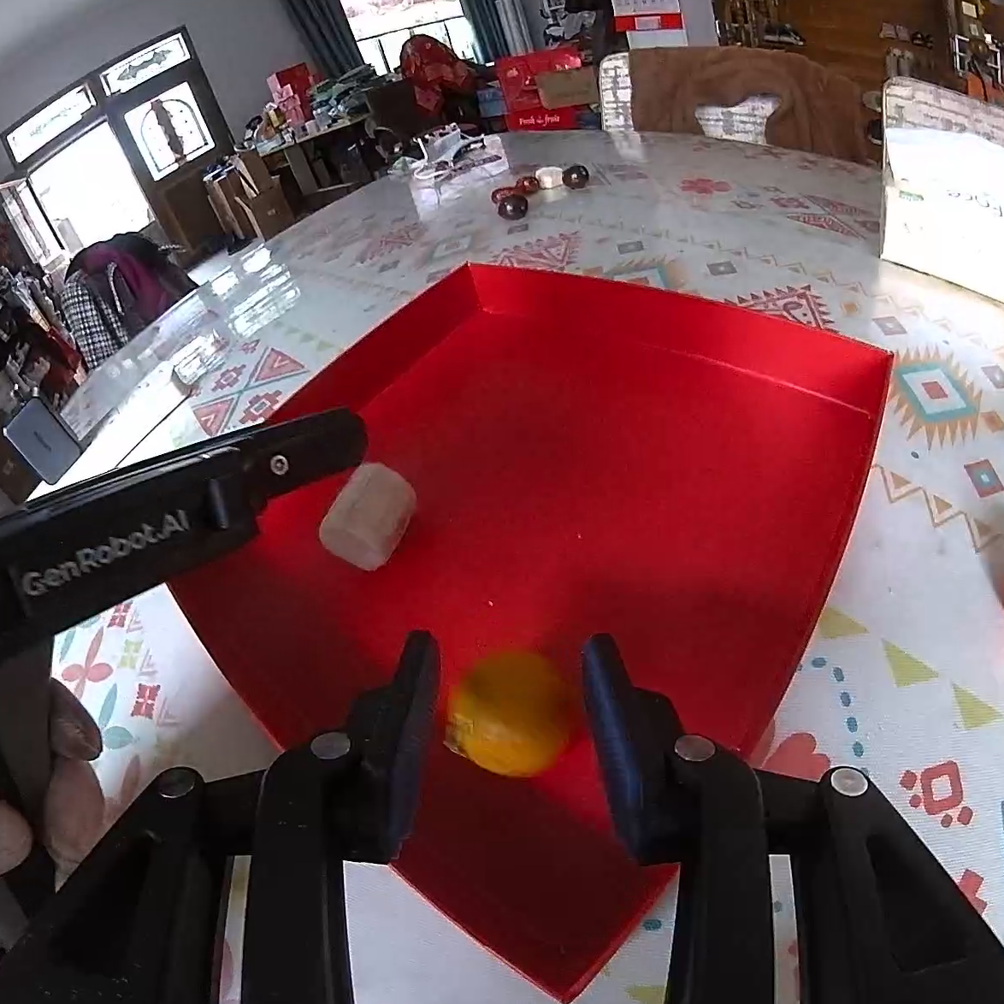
Of the two, the blurred orange and the red tray, which is closest to the camera?
blurred orange
What's the grasp width for the pale beige chunk in m?
0.029
Find the depth of the pale beige chunk. (in m)
0.183
